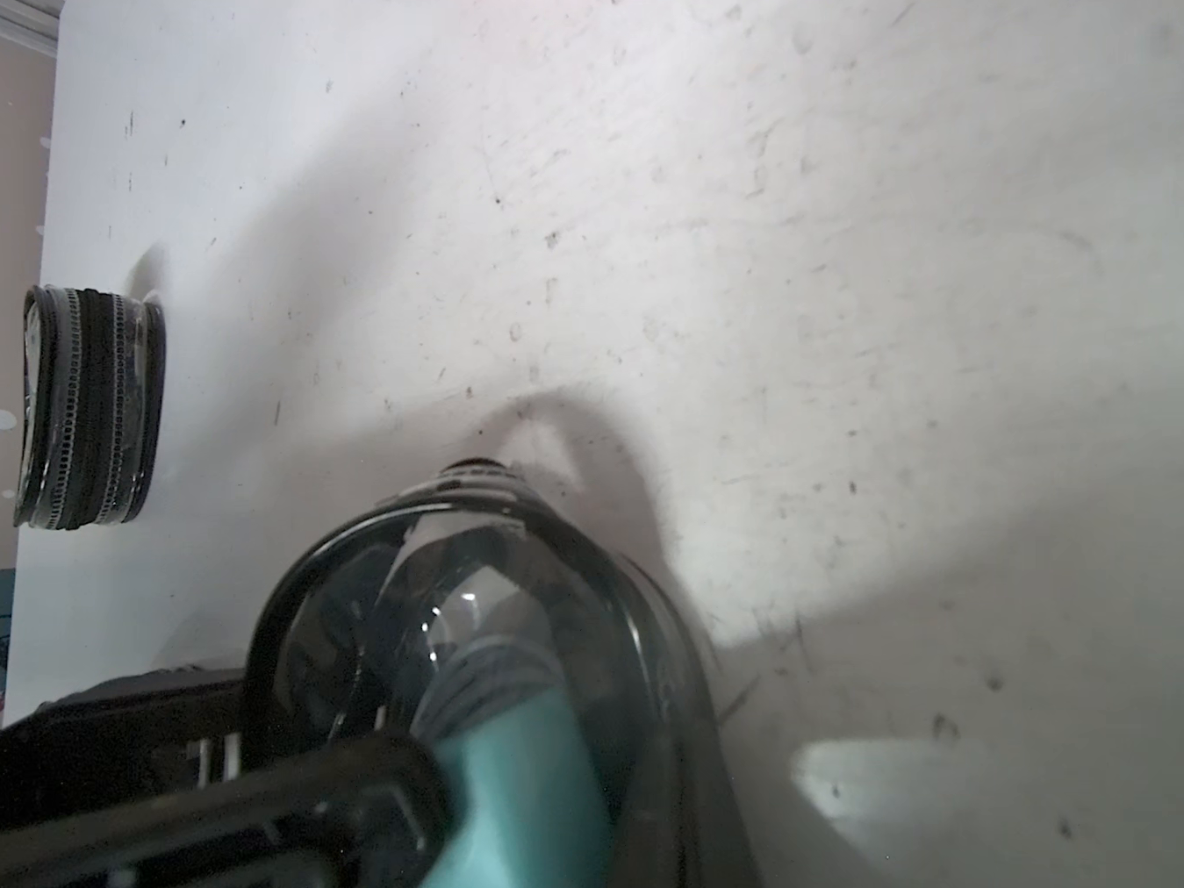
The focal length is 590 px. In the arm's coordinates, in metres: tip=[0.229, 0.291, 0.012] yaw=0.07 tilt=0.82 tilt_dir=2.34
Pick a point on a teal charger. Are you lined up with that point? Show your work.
Teal charger: pixel (520, 806)
Where the gripper would land if it went straight down: (703, 740)
Gap right in the image ~ -0.011 m
Gap up in the image ~ -0.001 m
Image right, in the arm's axes = (cos(yaw), sin(yaw)) = (cos(0.07), sin(0.07)) = (0.998, 0.070)
Image up, in the arm's axes = (-sin(yaw), cos(yaw)) = (-0.070, 0.998)
Move = gap right * image right + gap up * image up = -0.011 * (0.998, 0.070) + (-0.001) * (-0.070, 0.998) = (-0.011, -0.002) m
New position = tip + move = (0.229, 0.291) + (-0.011, -0.002) = (0.218, 0.289) m
Length of the move = sqrt((-0.011)**2 + (-0.002)**2) = 0.011 m
Lined up (within 0.02 m)? 0.011 < 0.02, so yes
